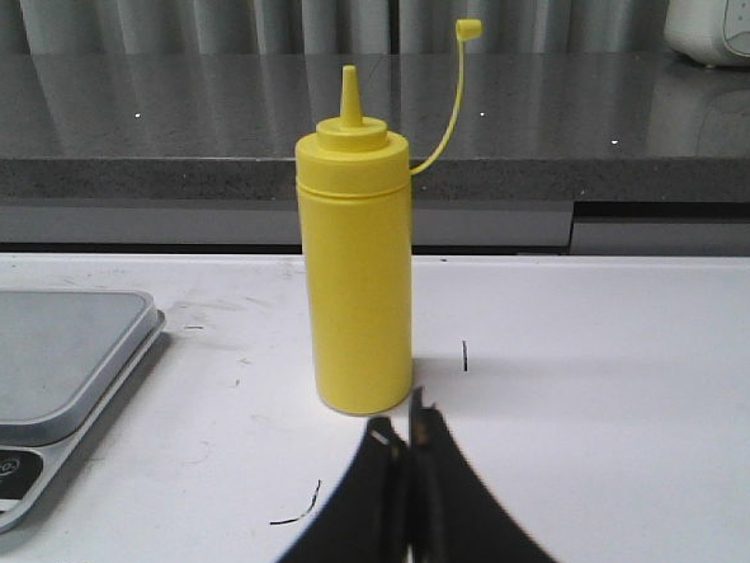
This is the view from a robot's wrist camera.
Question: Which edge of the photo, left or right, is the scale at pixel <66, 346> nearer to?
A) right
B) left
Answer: B) left

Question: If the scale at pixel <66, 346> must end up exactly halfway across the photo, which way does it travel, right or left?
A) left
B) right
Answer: B) right

